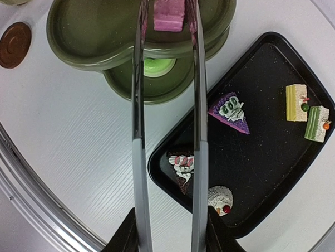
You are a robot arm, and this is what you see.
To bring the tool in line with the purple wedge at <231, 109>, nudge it right.
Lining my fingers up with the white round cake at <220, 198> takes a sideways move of 78 mm right.
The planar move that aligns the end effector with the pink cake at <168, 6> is 3 mm left and 109 mm up.
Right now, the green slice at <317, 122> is 331 mm from the gripper tips.
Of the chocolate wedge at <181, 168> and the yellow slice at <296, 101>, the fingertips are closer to the chocolate wedge.
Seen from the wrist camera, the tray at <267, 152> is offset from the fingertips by 173 mm right.
